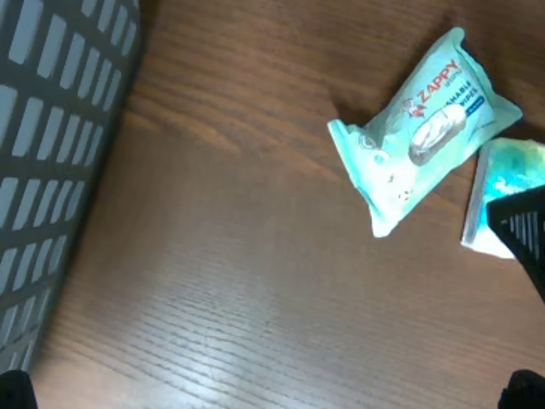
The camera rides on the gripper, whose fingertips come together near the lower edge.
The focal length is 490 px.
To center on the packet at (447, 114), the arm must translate right.
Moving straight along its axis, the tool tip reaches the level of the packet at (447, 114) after 0.228 meters.
